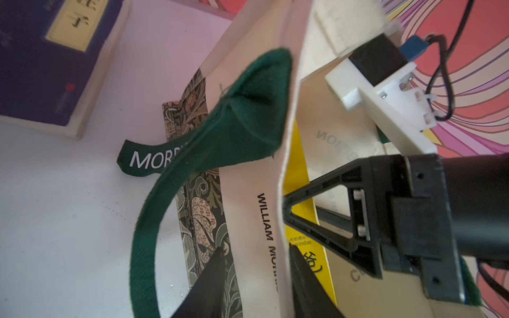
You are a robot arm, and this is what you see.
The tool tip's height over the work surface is 0.160 meters.
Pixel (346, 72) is 0.195 meters above the work surface.
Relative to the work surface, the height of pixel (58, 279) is 0.000 meters.
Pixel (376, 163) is 0.198 meters above the work surface.
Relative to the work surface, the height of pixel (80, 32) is 0.026 meters.
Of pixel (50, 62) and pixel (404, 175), pixel (404, 175) is higher.
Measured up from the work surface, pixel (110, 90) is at 0.000 meters.
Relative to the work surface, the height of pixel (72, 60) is 0.027 meters.
